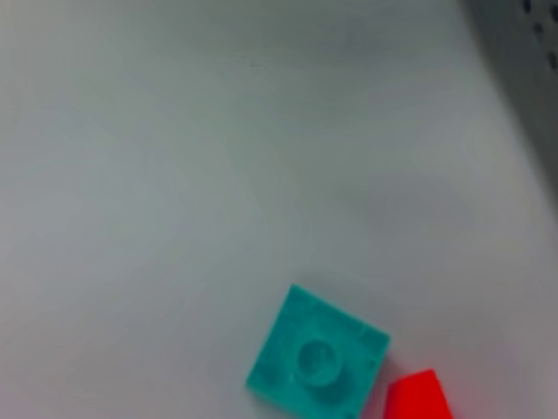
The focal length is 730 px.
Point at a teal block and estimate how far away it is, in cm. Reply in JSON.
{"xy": [318, 366], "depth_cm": 21.5}
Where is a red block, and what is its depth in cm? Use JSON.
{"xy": [417, 398], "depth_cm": 20.5}
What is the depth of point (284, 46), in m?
0.265
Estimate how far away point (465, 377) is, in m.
0.221
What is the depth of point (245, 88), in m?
0.256
